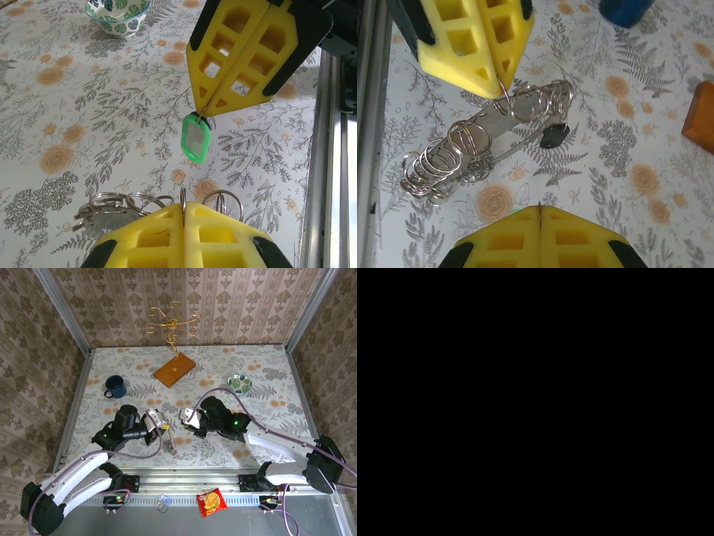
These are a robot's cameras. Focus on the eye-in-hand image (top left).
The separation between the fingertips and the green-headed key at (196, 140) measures 5.7cm.
